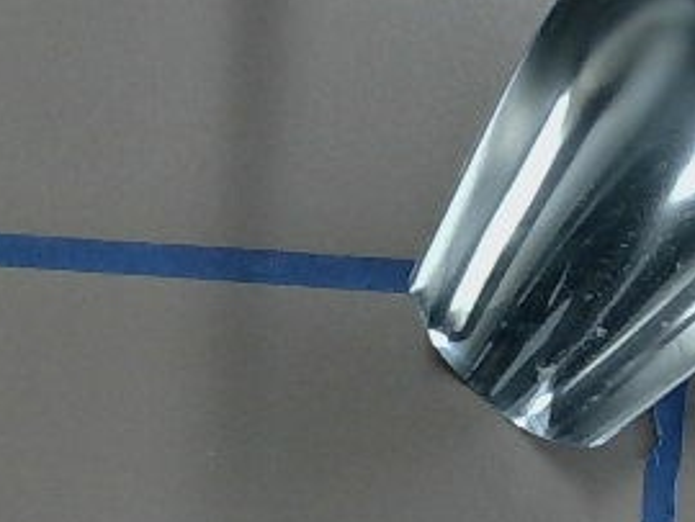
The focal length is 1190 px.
Question: What depth would a depth sensor at the camera report for the metal scoop at (678,160)?
A) 31 centimeters
B) 10 centimeters
C) 18 centimeters
Answer: A)

Question: What depth would a depth sensor at the camera report for the spot at pixel (166,387)?
A) 37 centimeters
B) 66 centimeters
Answer: A)

Question: What depth would a depth sensor at the camera report for the spot at pixel (65,227)?
A) 20 centimeters
B) 11 centimeters
C) 38 centimeters
D) 6 centimeters
Answer: C)

Question: What depth would a depth sensor at the camera report for the spot at pixel (150,255)?
A) 37 centimeters
B) 20 centimeters
C) 11 centimeters
Answer: A)

Question: What depth would a depth sensor at the camera report for the spot at pixel (665,209)?
A) 31 centimeters
B) 63 centimeters
C) 15 centimeters
D) 127 centimeters
Answer: A)

